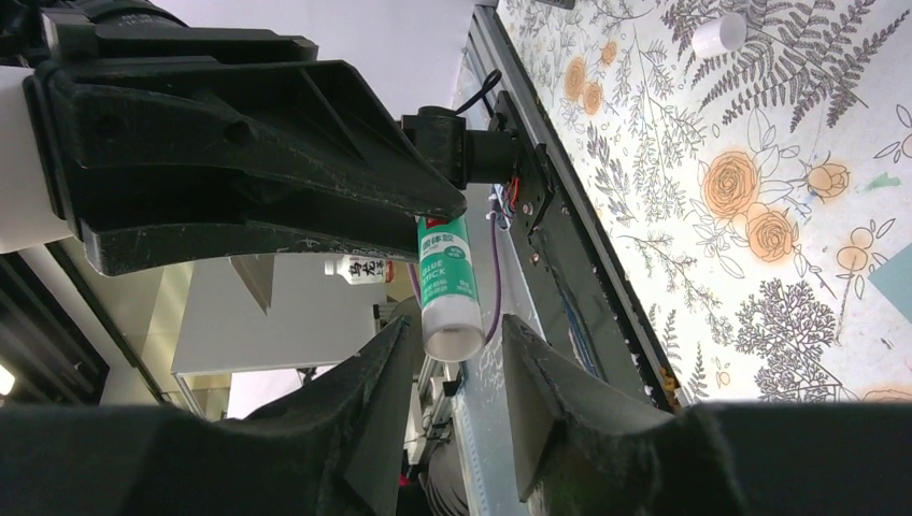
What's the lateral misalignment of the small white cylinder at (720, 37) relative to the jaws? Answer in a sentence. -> For the fingers to line up with the small white cylinder at (720, 37), the hand should shift 145 mm to the right.
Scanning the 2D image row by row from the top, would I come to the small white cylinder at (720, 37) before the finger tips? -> Yes.
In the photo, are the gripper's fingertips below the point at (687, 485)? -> No.
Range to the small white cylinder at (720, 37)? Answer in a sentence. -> The range from the camera to the small white cylinder at (720, 37) is 257 mm.
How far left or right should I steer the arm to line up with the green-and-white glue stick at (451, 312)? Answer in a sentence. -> For the fingers to line up with the green-and-white glue stick at (451, 312), the hand should shift 2 mm to the left.
